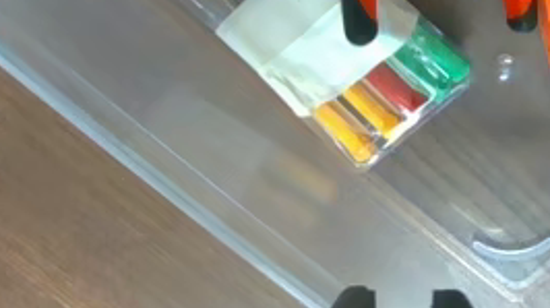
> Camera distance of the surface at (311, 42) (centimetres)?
~25.8 centimetres
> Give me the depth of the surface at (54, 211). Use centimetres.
~35.1 centimetres
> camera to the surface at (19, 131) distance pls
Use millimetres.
~339 millimetres
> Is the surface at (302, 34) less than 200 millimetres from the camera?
no
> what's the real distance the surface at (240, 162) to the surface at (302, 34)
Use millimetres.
~86 millimetres
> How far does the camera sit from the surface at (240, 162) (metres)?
~0.324 metres
